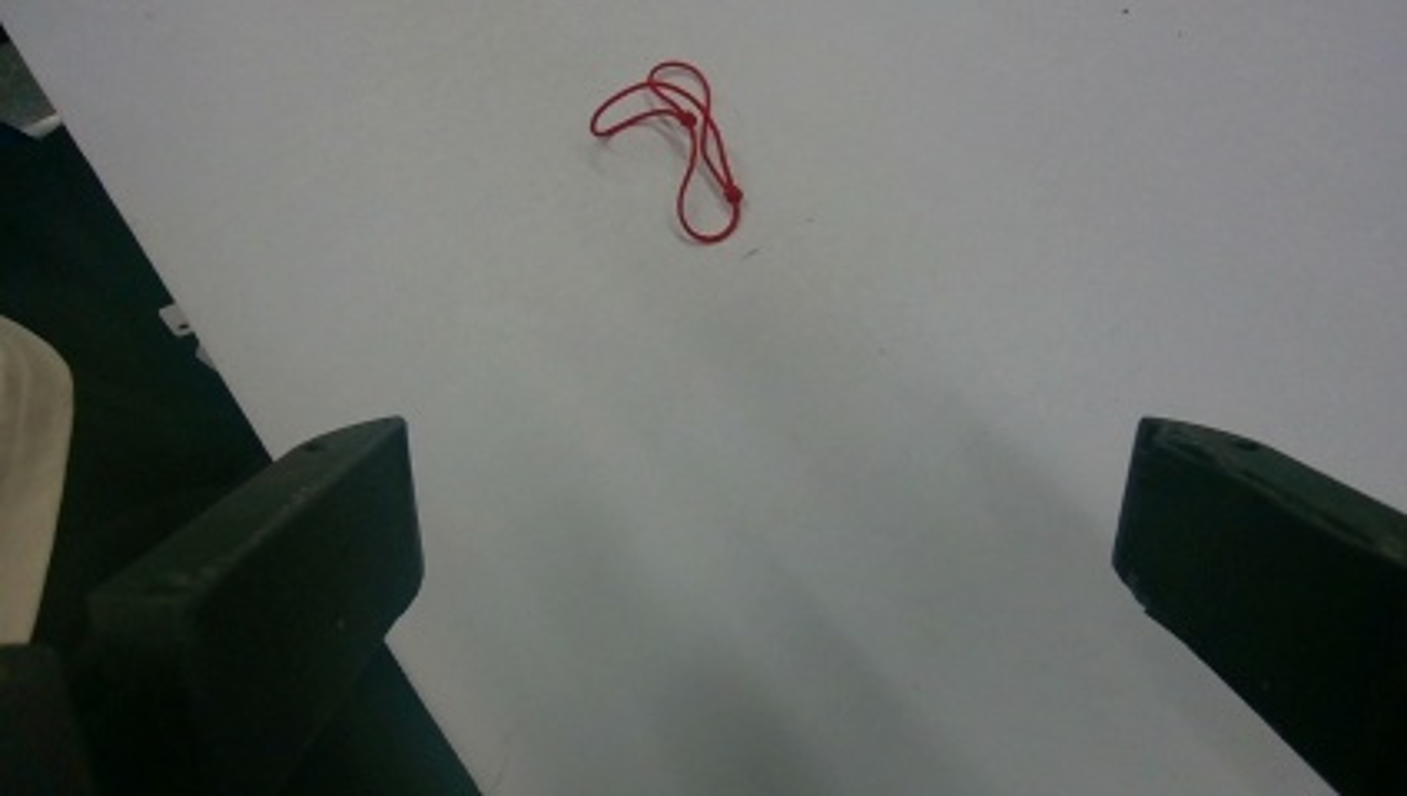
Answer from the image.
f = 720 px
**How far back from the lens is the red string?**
210 mm

